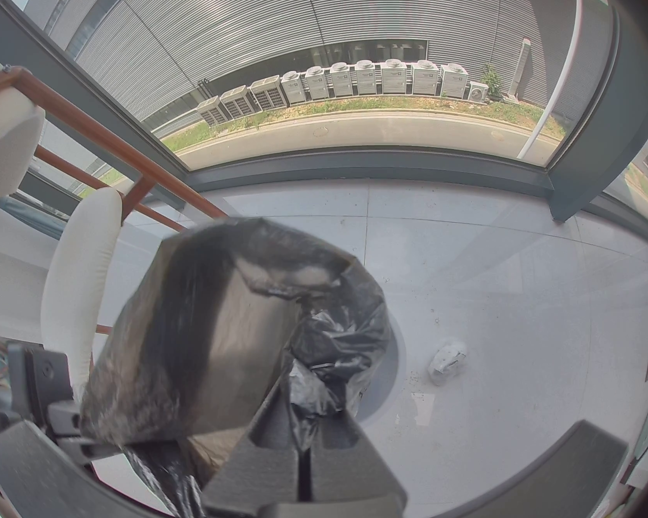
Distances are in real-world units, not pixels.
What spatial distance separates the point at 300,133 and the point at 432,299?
2.043 feet

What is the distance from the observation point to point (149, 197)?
84.4cm

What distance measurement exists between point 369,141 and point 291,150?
0.264m

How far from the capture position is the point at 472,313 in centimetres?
44.0

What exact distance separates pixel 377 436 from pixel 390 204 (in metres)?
0.622

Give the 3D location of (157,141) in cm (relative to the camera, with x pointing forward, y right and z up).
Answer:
(56.8, -63.7, 47.3)

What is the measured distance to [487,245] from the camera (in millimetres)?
483

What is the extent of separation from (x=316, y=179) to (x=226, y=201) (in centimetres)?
35.4

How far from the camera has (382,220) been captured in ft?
1.851

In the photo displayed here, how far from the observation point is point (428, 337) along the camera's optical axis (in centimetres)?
44.5

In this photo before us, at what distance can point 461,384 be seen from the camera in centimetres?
38.9

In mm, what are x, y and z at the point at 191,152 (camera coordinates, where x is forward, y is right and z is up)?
(664, -528, 444)

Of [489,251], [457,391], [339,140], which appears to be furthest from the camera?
[339,140]

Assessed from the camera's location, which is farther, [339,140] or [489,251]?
[339,140]

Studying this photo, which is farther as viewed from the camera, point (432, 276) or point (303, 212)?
point (303, 212)

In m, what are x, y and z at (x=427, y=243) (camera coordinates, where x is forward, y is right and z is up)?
(0.519, 0.279, 0.043)

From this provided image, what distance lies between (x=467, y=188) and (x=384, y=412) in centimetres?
67.5

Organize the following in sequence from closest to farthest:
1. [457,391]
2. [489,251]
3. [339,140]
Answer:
[457,391]
[489,251]
[339,140]

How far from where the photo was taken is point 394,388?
420 mm

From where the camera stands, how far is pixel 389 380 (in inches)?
16.79

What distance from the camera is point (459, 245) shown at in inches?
19.69

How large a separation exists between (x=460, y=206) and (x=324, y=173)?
1.401 feet
